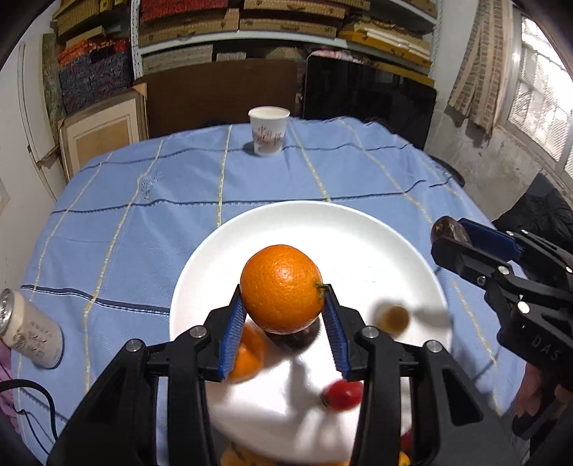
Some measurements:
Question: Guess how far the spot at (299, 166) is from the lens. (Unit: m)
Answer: About 0.38 metres from the camera.

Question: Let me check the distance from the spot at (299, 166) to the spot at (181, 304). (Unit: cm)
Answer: Around 31 centimetres, point to point.

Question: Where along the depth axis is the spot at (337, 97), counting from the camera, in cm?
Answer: Roughly 103 centimetres.

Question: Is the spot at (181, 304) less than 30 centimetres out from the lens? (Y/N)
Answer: Y

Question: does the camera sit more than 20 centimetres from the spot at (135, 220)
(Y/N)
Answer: Y

